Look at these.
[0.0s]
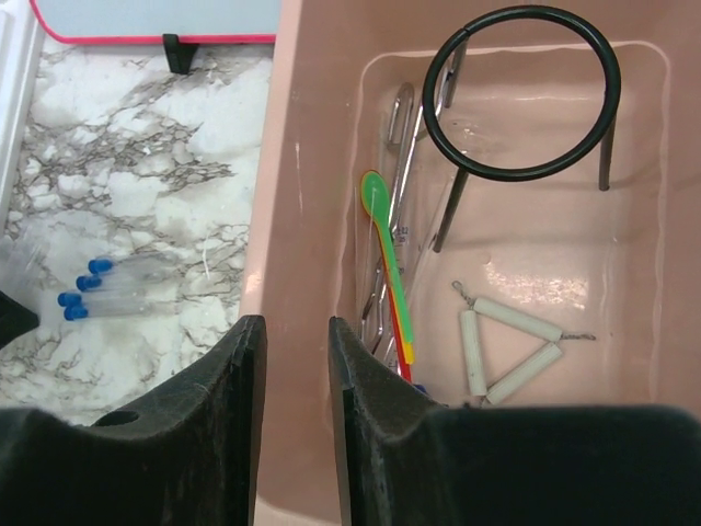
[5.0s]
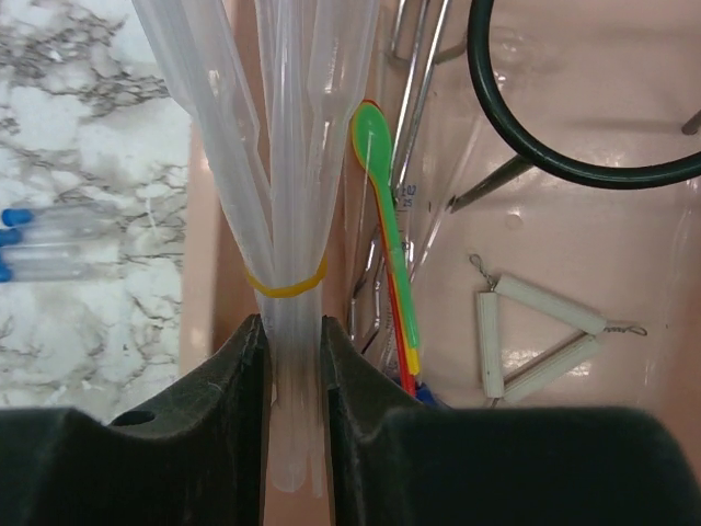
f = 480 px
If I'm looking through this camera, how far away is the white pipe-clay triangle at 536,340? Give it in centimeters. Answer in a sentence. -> It's about 25.7cm away.
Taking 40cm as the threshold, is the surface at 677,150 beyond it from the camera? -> no
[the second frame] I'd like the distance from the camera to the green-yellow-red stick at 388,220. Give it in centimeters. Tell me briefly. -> 23.1cm.
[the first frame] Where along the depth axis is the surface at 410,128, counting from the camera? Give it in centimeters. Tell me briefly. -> Maybe 34.6cm.
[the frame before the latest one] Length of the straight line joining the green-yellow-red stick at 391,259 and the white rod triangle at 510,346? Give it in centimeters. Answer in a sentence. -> They're about 9.7cm apart.
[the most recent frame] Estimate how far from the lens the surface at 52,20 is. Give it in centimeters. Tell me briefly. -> Estimated at 28.7cm.
